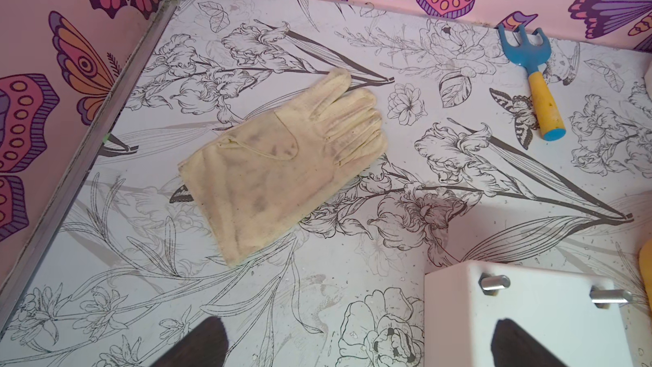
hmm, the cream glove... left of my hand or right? Left
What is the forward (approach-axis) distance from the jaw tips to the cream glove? 23.2 cm
